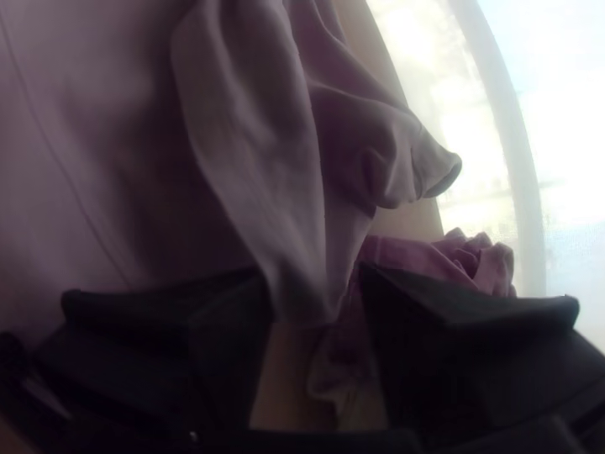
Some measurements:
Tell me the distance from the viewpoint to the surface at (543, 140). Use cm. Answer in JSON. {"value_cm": 39.5}
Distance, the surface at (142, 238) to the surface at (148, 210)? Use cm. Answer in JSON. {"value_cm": 1.1}
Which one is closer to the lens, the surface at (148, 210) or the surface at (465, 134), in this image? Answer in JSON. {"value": "surface at (148, 210)"}
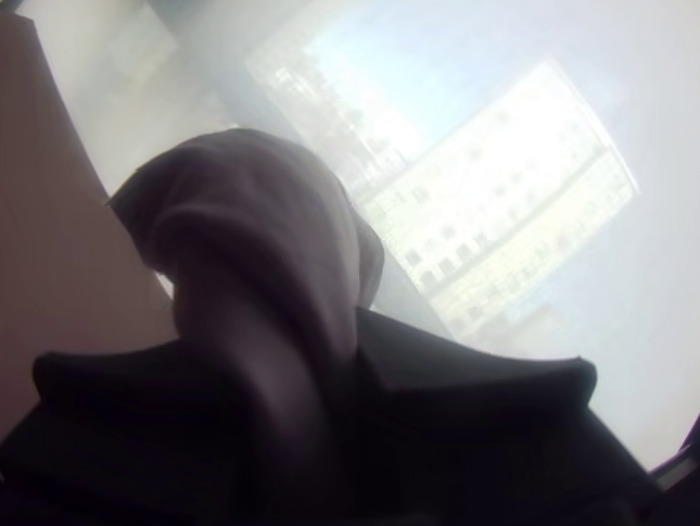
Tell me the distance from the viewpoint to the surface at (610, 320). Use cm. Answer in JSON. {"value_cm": 50.1}
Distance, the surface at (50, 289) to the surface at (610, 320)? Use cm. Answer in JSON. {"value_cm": 73.4}
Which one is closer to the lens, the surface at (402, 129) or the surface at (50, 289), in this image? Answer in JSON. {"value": "surface at (50, 289)"}
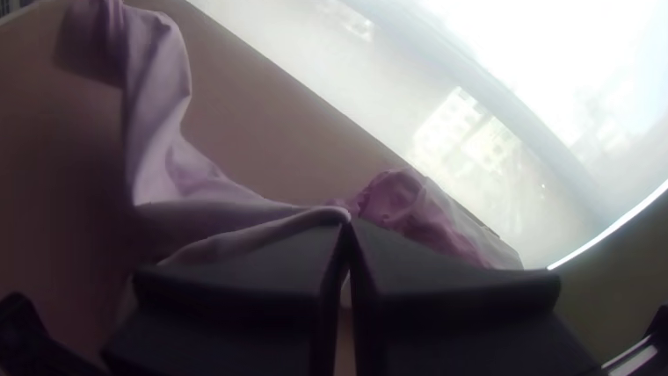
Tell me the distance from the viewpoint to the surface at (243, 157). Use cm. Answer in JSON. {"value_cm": 44.4}
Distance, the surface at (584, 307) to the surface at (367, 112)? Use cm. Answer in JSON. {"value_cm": 81.6}
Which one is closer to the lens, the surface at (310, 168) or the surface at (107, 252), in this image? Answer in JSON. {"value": "surface at (107, 252)"}
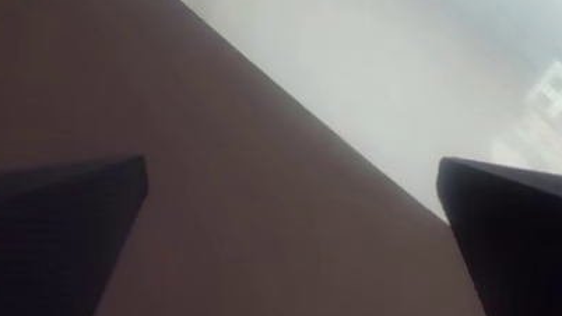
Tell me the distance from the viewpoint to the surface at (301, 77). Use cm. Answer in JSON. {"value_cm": 76.0}
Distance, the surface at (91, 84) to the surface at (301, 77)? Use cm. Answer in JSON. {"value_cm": 36.6}
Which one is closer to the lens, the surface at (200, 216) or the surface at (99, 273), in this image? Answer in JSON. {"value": "surface at (99, 273)"}
